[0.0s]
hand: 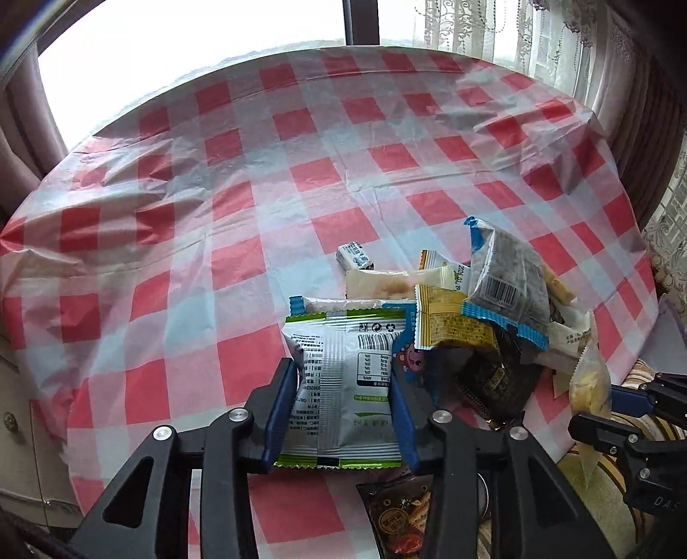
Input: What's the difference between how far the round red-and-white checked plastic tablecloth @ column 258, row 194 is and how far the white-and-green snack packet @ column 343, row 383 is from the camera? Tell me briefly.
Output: 20.6 centimeters behind.
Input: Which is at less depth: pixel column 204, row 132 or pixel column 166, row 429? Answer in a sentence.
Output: The closer one is pixel column 166, row 429.
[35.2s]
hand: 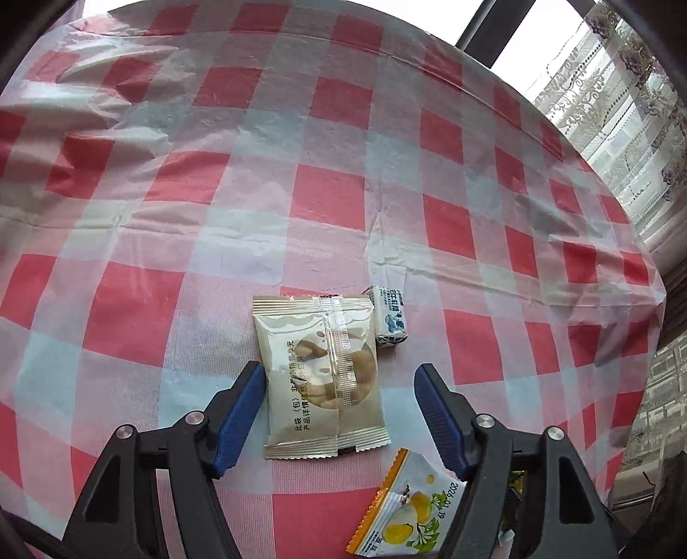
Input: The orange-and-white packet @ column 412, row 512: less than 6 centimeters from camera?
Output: No.
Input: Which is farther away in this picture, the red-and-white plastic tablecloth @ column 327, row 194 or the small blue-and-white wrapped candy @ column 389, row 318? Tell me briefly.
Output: Probably the red-and-white plastic tablecloth.
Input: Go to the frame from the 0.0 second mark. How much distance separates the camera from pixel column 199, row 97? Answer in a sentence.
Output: It's about 30.2 centimeters away.
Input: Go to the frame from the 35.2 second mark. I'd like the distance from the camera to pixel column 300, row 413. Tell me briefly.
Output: 11.0 centimeters, roughly.
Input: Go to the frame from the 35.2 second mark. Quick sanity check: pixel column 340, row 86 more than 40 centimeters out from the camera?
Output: No.
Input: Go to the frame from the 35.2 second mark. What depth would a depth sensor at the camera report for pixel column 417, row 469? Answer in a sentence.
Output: I'd estimate 10.3 centimeters.
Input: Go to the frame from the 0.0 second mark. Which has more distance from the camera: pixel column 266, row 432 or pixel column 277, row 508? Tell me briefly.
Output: Pixel column 277, row 508.
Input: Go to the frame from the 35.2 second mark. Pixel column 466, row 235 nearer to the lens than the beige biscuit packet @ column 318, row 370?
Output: No.
